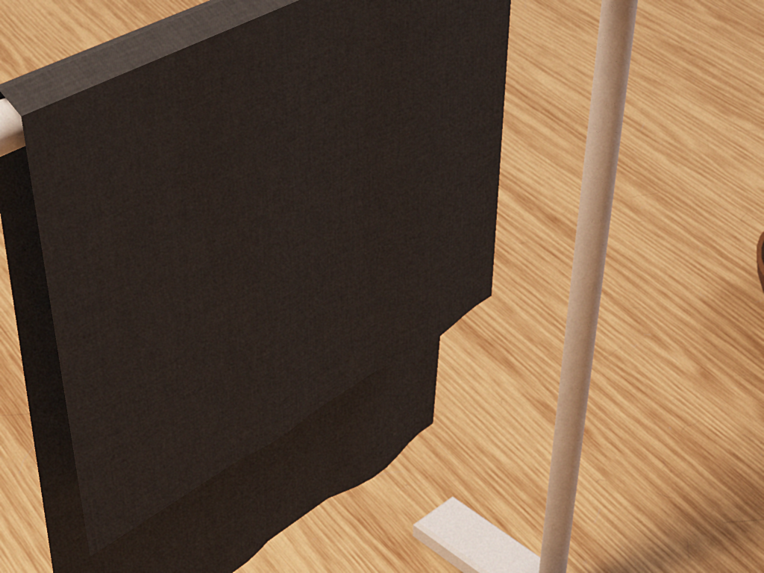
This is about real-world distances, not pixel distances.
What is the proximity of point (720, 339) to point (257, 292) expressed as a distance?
53.2 cm

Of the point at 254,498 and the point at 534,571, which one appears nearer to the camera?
the point at 254,498

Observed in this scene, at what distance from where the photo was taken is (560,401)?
0.706m

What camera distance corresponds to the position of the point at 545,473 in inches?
34.21

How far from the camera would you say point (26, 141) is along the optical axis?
1.326 feet

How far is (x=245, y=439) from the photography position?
1.715 ft

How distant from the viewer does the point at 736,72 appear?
1235 mm

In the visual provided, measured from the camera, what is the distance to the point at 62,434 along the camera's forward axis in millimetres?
491

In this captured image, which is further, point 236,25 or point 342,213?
point 342,213

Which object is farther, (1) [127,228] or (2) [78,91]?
(1) [127,228]

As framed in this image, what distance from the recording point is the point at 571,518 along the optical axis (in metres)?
0.749

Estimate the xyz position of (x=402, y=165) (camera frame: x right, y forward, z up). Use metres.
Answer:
(0.007, 0.522, 0.040)

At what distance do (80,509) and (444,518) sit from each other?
1.112ft

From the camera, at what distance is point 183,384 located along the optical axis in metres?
0.489

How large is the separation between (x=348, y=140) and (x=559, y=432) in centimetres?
26.1

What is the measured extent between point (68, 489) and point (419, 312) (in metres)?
0.139

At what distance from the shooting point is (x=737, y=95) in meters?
1.207

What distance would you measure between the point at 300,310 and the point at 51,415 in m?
0.087

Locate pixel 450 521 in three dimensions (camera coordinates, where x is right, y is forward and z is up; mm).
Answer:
(35, 821, -122)

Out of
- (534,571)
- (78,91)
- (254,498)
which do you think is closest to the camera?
(78,91)

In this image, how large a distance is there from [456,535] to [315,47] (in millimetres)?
403

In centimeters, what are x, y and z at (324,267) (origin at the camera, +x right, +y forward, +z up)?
(-1.9, 51.7, 0.6)

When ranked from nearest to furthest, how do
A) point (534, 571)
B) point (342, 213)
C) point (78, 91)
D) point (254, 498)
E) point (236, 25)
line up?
1. point (78, 91)
2. point (236, 25)
3. point (342, 213)
4. point (254, 498)
5. point (534, 571)
